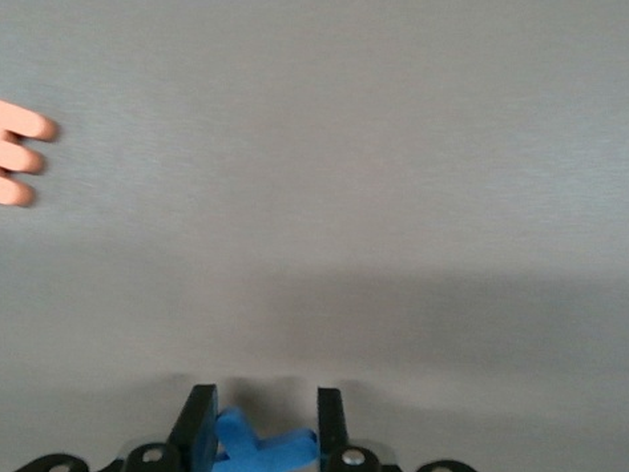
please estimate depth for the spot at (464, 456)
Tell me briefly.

17.7 cm or so.

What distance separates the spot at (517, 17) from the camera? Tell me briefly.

Approximately 17.4 cm.

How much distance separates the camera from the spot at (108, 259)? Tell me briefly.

The camera is 17.1 cm from the spot at (108, 259).

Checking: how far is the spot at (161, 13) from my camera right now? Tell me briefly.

I'd say 16.9 cm.

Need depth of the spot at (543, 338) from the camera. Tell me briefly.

Close to 17.7 cm.

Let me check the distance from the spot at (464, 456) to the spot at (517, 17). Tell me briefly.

It's about 15.0 cm.

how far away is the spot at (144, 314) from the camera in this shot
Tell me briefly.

Close to 17.2 cm.

